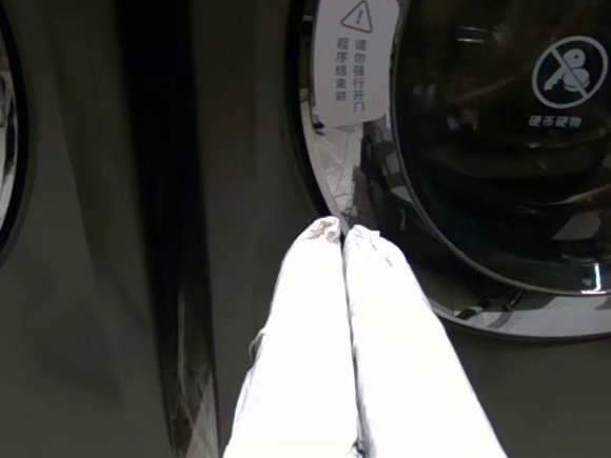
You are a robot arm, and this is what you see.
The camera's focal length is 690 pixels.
**Pick the farther one: the spot at <556, 299> or the spot at <283, 78>. Tell me briefly.**
The spot at <556, 299> is more distant.

**Based on this photo, what's the distance between the spot at <424, 130> and the spot at <537, 365>? Tell me briefly.**
It comes to 30.6 centimeters.

**what is distance of the spot at <131, 364> to the camera
Tell me briefly.**
It's roughly 66.3 centimeters from the lens.

